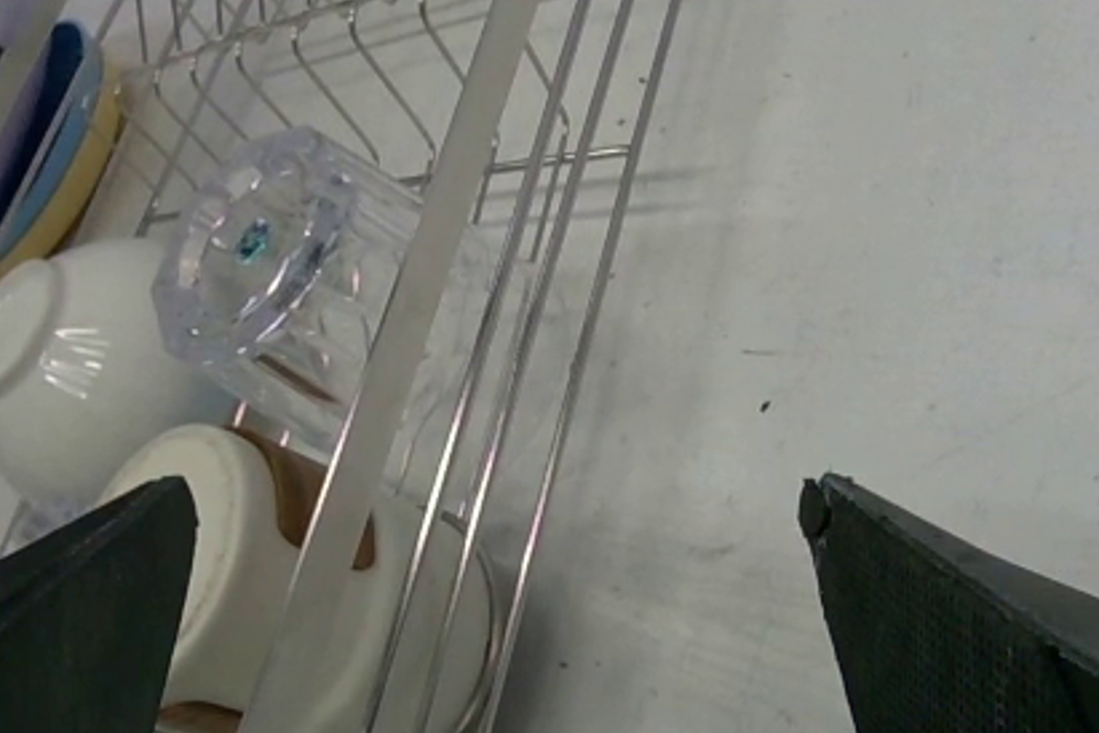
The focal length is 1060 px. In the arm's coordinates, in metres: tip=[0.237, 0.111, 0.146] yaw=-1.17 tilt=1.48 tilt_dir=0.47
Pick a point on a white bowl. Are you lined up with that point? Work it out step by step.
White bowl: pixel (73, 378)
Where the gripper would land if lowered straight down: (857, 681)
Gap right in the image ≈ -0.223 m
Gap up in the image ≈ 0.120 m
Image right, in the arm's axes = (cos(yaw), sin(yaw)) = (cos(-1.17), sin(-1.17)) = (0.390, -0.921)
Image up, in the arm's axes = (-sin(yaw), cos(yaw)) = (0.921, 0.390)
Move = gap right × image right + gap up × image up = -0.223 × (0.390, -0.921) + 0.120 × (0.921, 0.390) = (0.024, 0.252) m
Target = tip + move = (0.237, 0.111) + (0.024, 0.252) = (0.261, 0.363) m
Distance to move = √(0.024² + 0.252²) = 0.253 m
Lined up (within 0.02 m)? 0.253 ≥ 0.02, so no
